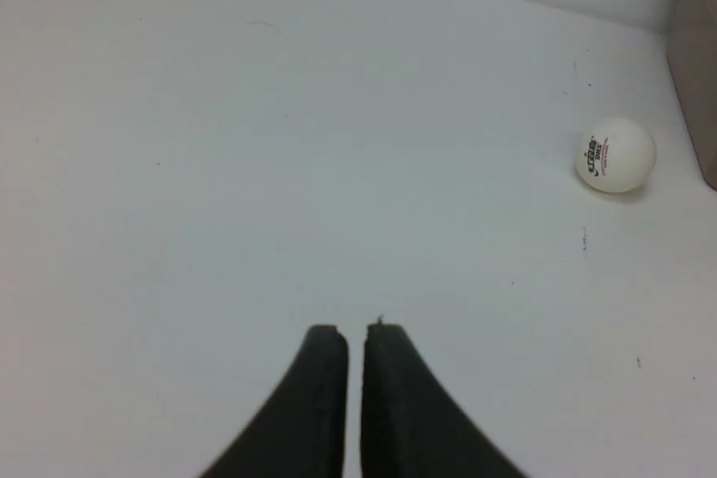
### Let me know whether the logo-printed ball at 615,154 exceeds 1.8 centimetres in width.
yes

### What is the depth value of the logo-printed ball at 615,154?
I'd say 37.0 centimetres.

